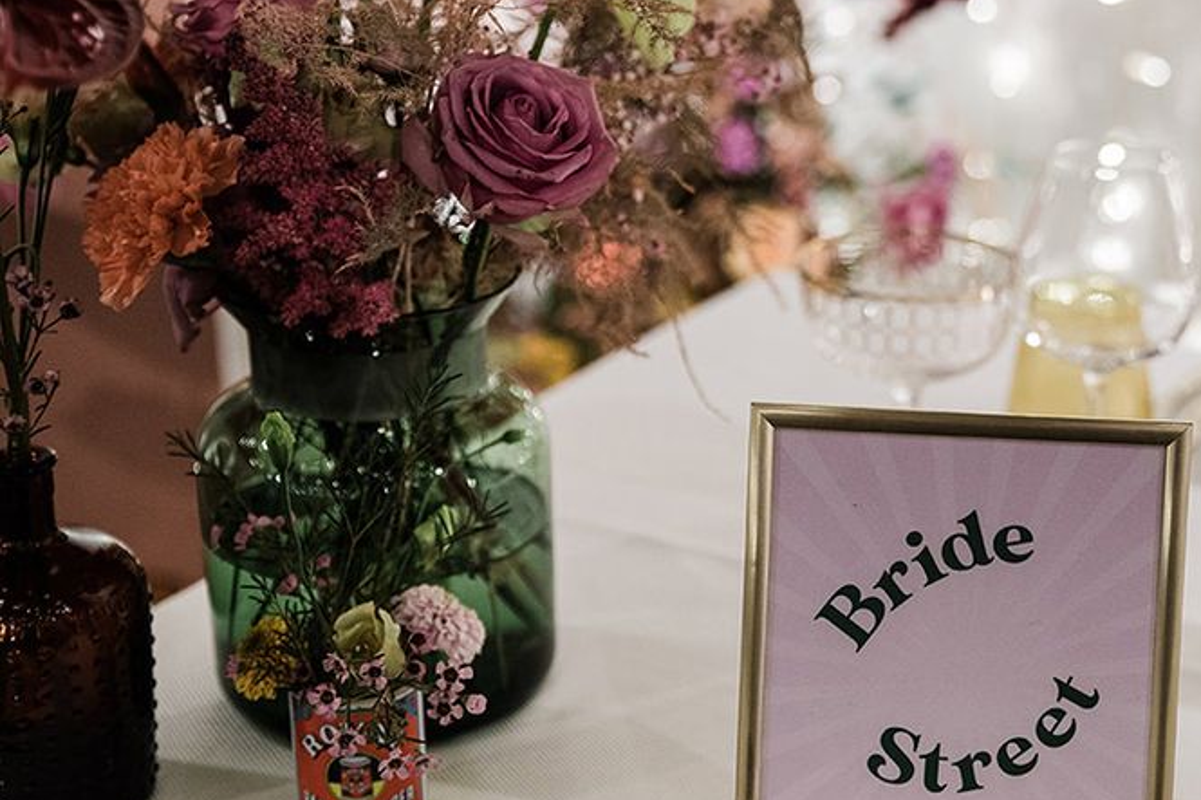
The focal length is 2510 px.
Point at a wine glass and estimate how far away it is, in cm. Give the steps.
Position in the image: (1109, 259)
Opposite edges: (1098, 414), (1117, 139)
Size in pixels = √((1117 − 1098)² + (414 − 139)²) = 276 px
Real size ≈ 14.5 cm
Distance = focal length × real size / size in pixels = 2510 × 14.5 / 276 = 131.9 cm
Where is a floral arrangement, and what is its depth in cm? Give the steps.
Position in the image: (362, 578)
Opposite edges: (315, 423), (394, 777)
Size in pixels = √((394 − 315)² + (777 − 423)²) = 363 px
Real size ≈ 14.8 cm
Distance = focal length × real size / size in pixels = 2510 × 14.8 / 363 = 102.3 cm
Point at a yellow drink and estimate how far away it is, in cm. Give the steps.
Position in the image: (1079, 331)
Opposite edges: (1057, 414), (1107, 279)
Size in pixels = √((1107 − 1057)² + (414 − 279)²) = 144 px
Real size ≈ 7.7 cm
Distance = focal length × real size / size in pixels = 2510 × 7.7 / 144 = 134.2 cm
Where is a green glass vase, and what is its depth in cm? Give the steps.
Position in the image: (338, 432)
Opposite edges: (237, 316), (551, 613)
Size in pixels = √((551 − 237)² + (613 − 316)²) = 432 px
Real size ≈ 18.8 cm
Distance = focal length × real size / size in pixels = 2510 × 18.8 / 432 = 109.2 cm
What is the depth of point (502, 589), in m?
1.13
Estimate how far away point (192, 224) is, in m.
1.00
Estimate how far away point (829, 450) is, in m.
0.95
